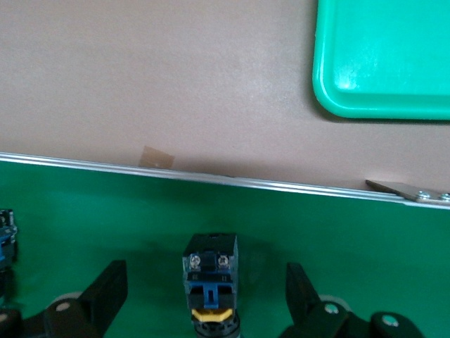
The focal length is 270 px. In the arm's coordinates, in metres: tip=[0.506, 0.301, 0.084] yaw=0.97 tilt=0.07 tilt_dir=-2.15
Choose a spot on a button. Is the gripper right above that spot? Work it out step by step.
Button: pixel (209, 281)
Spot straight below the gripper: (208, 269)
Error right in the picture ~ 0.004 m
Error up in the picture ~ 0.004 m
Picture right, in the arm's axes = (cos(yaw), sin(yaw)) = (cos(0.97), sin(0.97)) = (0.565, 0.825)
Picture up, in the arm's axes = (-sin(yaw), cos(yaw)) = (-0.825, 0.565)
Move = error right * picture right + error up * picture up = 0.004 * (0.565, 0.825) + 0.004 * (-0.825, 0.565) = (-0.001, 0.006) m
New position = tip + move = (0.506, 0.301) + (-0.001, 0.006) = (0.505, 0.307) m
Length of the move = sqrt((-0.001)**2 + 0.006**2) = 0.006 m
Lined up (within 0.02 m)? 0.006 < 0.02, so yes
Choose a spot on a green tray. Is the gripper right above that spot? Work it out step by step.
Green tray: pixel (383, 63)
Spot straight below the gripper: (208, 269)
Error right in the picture ~ 0.137 m
Error up in the picture ~ 0.139 m
Picture right, in the arm's axes = (cos(yaw), sin(yaw)) = (cos(0.97), sin(0.97)) = (0.565, 0.825)
Picture up, in the arm's axes = (-sin(yaw), cos(yaw)) = (-0.825, 0.565)
Move = error right * picture right + error up * picture up = 0.137 * (0.565, 0.825) + 0.139 * (-0.825, 0.565) = (-0.037, 0.192) m
New position = tip + move = (0.506, 0.301) + (-0.037, 0.192) = (0.469, 0.493) m
Length of the move = sqrt((-0.037)**2 + 0.192**2) = 0.196 m
Lined up (within 0.02 m)? 0.196 >= 0.02, so no
